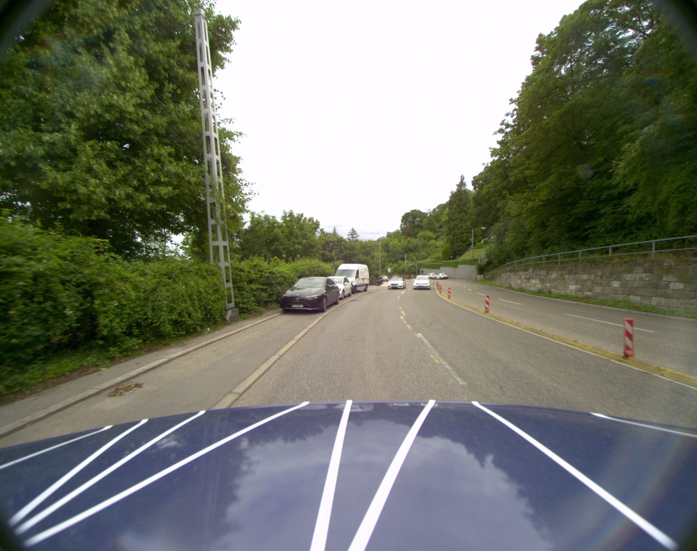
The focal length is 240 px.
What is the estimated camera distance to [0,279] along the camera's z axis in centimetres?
297

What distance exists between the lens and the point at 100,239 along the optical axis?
714 centimetres

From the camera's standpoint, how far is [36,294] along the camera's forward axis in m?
3.36

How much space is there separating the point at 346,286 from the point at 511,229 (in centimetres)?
2057

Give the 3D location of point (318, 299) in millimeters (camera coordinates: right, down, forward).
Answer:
(-1230, 846, 9579)

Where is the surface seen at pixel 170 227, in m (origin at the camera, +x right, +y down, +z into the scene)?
(-7.20, -2.03, 9.80)

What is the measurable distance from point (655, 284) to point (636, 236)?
4244mm

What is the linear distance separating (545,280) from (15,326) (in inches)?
900

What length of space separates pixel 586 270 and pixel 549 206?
255 inches

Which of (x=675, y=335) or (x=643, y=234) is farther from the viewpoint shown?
(x=643, y=234)

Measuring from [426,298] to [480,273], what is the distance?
33.5m

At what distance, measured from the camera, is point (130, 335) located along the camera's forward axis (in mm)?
4931

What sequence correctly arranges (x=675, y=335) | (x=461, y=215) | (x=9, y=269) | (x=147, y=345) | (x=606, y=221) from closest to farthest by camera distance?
(x=9, y=269) < (x=147, y=345) < (x=675, y=335) < (x=606, y=221) < (x=461, y=215)

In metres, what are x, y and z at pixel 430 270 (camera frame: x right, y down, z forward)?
(24.34, -2.24, 73.49)

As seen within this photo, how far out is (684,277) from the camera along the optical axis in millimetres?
8691

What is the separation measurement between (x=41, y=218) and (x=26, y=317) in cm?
527

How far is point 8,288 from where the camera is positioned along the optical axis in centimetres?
309

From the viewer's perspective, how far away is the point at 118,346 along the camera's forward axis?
179 inches

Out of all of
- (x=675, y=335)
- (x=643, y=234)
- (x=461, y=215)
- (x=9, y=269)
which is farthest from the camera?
(x=461, y=215)

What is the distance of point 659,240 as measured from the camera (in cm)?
1106

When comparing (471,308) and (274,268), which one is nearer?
(471,308)

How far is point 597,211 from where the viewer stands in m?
14.6
